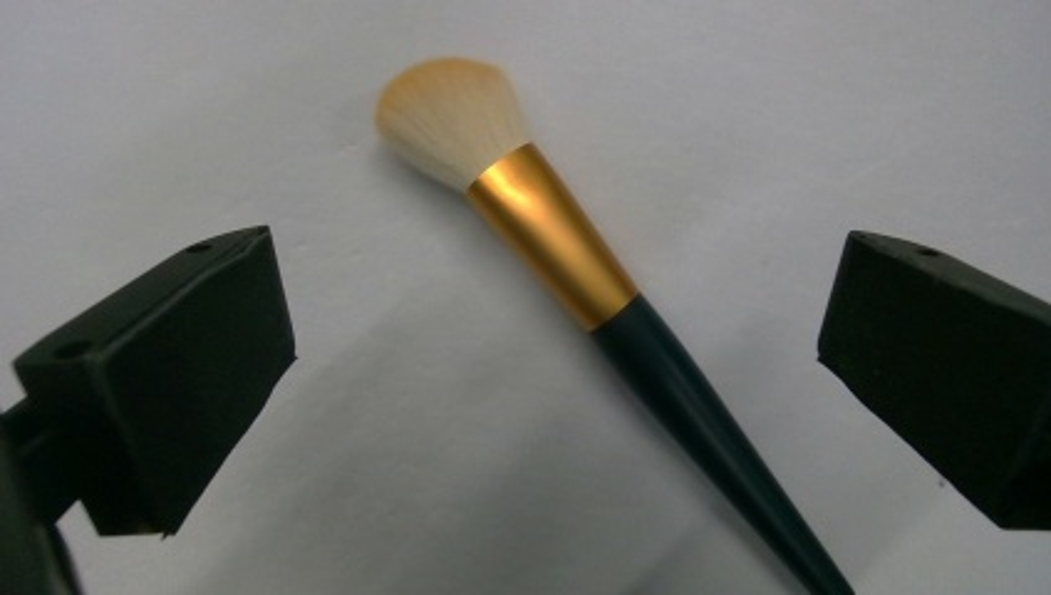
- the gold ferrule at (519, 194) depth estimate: 0.131 m
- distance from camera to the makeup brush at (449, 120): 0.129 m
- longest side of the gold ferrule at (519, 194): 0.047 m
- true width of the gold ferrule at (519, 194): 0.018 m
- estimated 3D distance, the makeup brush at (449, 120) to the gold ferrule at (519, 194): 0.024 m
